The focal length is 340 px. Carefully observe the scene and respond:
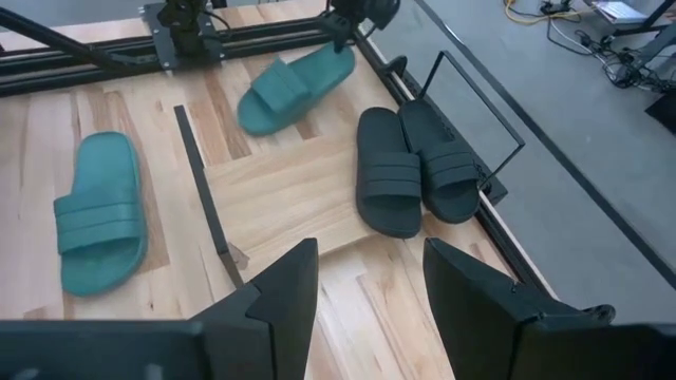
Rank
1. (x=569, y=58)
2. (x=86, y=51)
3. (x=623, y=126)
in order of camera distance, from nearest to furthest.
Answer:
(x=86, y=51) < (x=623, y=126) < (x=569, y=58)

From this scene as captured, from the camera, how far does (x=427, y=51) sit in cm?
226.4

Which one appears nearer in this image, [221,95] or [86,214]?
[86,214]

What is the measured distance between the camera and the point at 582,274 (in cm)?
153.3

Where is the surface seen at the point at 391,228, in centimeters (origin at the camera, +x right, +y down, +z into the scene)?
(7.5, 5.4, 50.1)

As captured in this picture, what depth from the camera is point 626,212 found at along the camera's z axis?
1.769 metres

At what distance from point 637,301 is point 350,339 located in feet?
5.524

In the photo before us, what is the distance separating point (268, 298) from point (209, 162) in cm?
56.5

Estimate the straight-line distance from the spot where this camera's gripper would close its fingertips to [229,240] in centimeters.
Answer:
40.4

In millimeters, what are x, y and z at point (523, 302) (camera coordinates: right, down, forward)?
(35, 21, 65)

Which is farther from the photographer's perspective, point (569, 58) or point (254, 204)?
point (569, 58)

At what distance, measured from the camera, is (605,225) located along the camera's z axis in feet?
5.592

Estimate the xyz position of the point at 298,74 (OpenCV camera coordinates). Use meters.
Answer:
(-0.080, -0.226, 0.663)

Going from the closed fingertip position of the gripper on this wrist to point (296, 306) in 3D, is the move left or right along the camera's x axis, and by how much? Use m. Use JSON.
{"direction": "left", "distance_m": 0.020}

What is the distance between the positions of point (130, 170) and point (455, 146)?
19.90 inches

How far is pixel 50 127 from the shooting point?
0.578 m

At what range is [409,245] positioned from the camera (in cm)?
56.0

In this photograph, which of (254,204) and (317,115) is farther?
(317,115)

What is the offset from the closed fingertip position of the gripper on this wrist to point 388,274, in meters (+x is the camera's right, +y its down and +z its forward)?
(0.064, 0.111, 0.420)

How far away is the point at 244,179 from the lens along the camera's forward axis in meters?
0.529

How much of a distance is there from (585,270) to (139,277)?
1781 mm

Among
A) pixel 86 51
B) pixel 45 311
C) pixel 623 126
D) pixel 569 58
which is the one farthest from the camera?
pixel 569 58

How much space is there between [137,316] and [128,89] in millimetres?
430

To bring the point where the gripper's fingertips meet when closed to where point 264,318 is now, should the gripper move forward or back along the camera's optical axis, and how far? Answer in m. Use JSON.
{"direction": "back", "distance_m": 0.050}

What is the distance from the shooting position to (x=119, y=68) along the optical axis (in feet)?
2.114

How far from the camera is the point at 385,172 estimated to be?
504mm

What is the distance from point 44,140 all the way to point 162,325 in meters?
0.714
